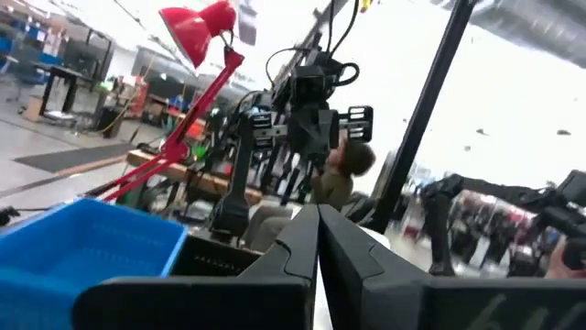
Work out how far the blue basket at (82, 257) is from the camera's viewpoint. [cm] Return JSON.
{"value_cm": 29.1}
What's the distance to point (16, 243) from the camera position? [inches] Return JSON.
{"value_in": 8.5}
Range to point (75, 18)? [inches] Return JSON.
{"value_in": 175.6}
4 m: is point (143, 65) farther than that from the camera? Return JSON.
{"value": true}
